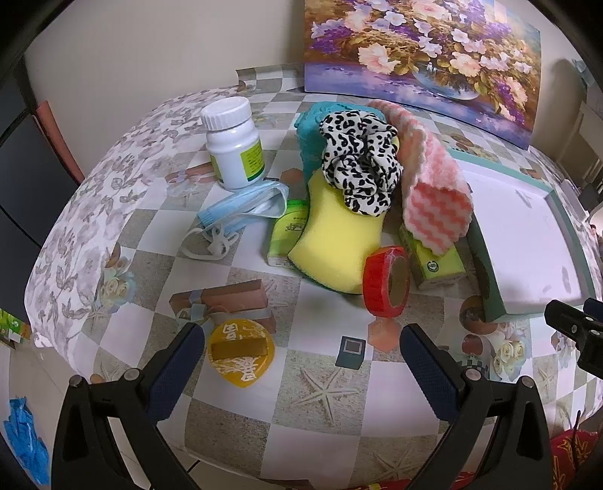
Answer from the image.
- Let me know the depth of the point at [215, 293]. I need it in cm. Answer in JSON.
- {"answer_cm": 19.4}
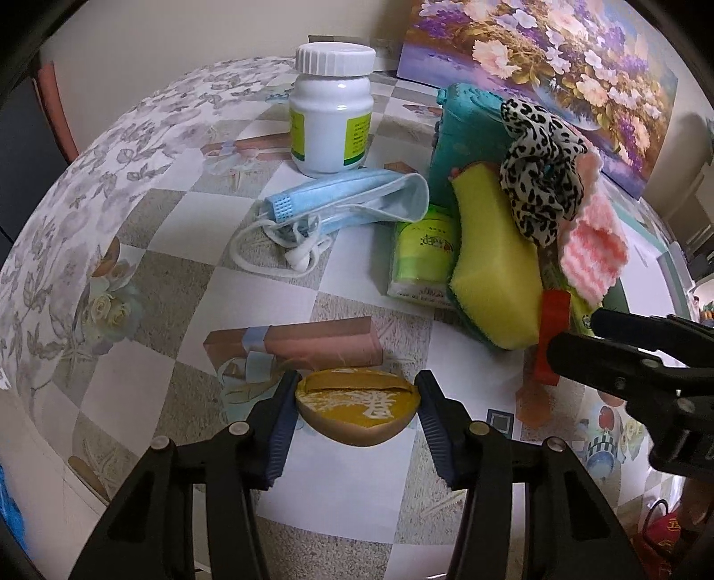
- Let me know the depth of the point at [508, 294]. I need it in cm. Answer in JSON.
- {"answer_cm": 10.5}
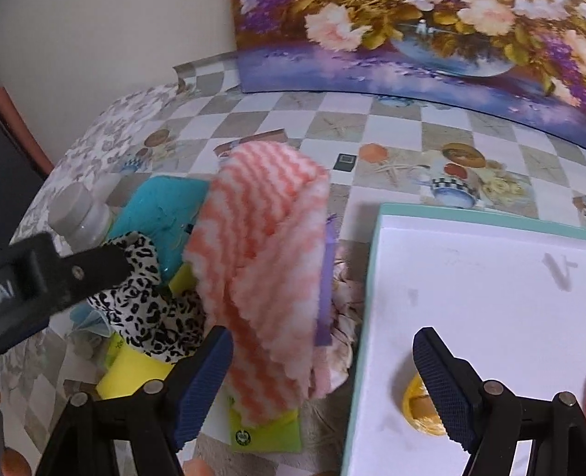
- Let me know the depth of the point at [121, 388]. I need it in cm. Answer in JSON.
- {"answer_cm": 15.0}
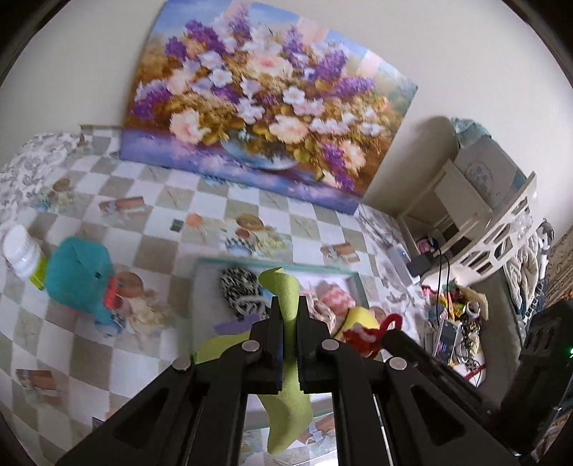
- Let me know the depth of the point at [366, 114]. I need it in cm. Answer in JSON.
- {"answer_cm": 39.2}
